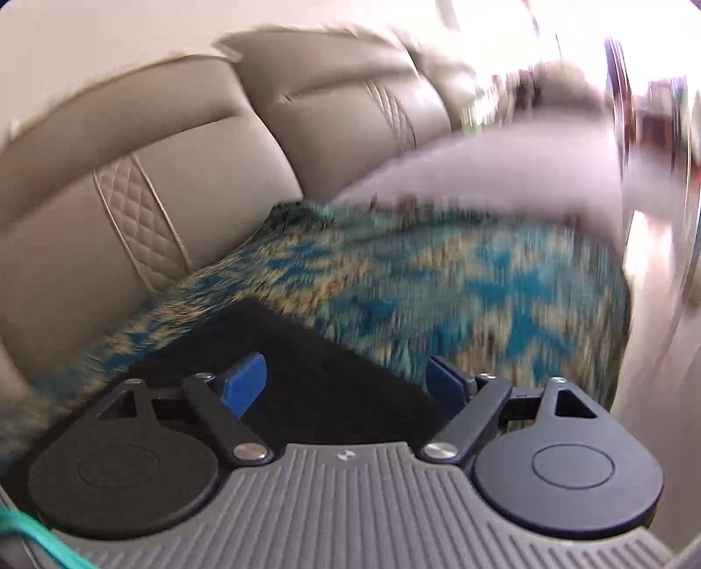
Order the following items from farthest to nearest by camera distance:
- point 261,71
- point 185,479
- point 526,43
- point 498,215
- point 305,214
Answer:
point 526,43
point 261,71
point 305,214
point 498,215
point 185,479

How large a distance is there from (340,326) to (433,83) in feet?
3.496

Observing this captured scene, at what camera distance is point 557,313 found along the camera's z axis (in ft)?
0.691

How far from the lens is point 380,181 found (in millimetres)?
663

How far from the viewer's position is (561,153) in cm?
53.9

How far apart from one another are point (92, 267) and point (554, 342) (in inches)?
22.55

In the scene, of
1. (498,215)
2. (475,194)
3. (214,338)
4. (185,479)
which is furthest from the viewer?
(475,194)

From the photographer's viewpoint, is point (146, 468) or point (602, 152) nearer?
point (146, 468)

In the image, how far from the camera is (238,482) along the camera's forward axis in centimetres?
4.7

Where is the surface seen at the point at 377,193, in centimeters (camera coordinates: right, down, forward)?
(5.8, -16.0, 61.0)

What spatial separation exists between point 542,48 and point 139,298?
3.113 meters

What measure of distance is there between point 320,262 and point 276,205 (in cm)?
26.2

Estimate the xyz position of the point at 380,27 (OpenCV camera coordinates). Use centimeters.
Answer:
(11.0, -82.5, 85.0)

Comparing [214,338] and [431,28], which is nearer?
[214,338]

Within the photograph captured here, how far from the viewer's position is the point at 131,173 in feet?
1.438

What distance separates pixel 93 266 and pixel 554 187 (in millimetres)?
716

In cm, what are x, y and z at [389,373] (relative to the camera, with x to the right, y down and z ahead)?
(2.6, 5.9, 19.6)

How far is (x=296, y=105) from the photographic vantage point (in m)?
0.657

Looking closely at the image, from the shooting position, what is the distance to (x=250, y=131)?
0.589 m

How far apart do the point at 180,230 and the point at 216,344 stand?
12.38 inches

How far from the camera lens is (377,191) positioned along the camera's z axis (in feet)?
2.041

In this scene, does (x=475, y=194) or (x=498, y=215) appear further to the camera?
(x=475, y=194)

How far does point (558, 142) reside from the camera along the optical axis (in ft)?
2.004
